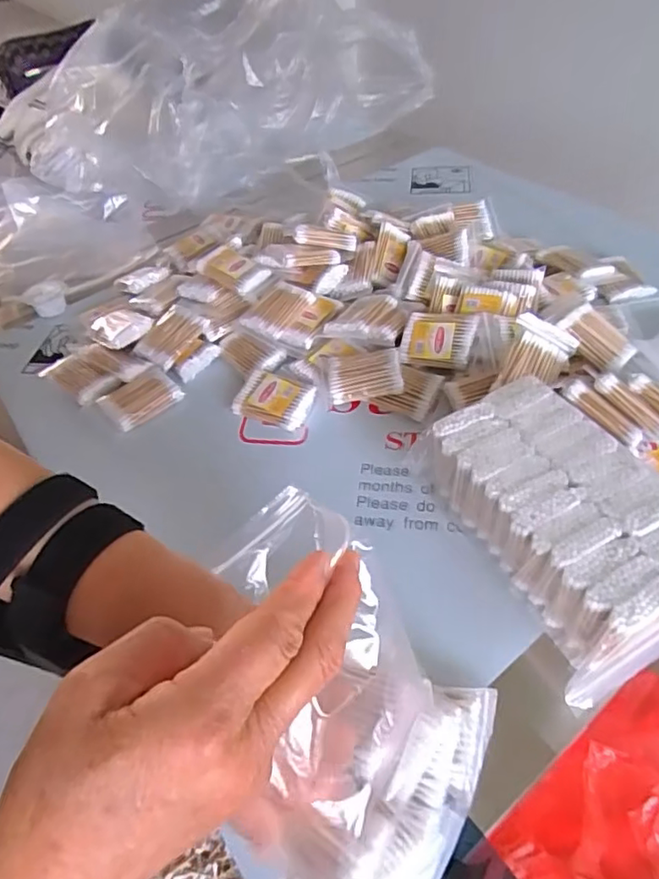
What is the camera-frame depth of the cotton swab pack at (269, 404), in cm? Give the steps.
Edge pixels: (241, 388), (310, 411)
True size across the view ≈ 7.6 cm
Apparent size = √((310 − 241)² + (411 − 388)²) = 73 px
Focal length ≈ 580 px
Depth = focal length × true size ÷ apparent size = 580 × 7.6 ÷ 73 = 60.4 cm
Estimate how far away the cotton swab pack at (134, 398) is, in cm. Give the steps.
Edge pixels: (108, 418), (171, 377)
True size across the view ≈ 8.0 cm
Apparent size = √((171 − 108)² + (418 − 377)²) = 75 px
Depth = focal length × true size ÷ apparent size = 580 × 8.0 ÷ 75 = 61.9 cm
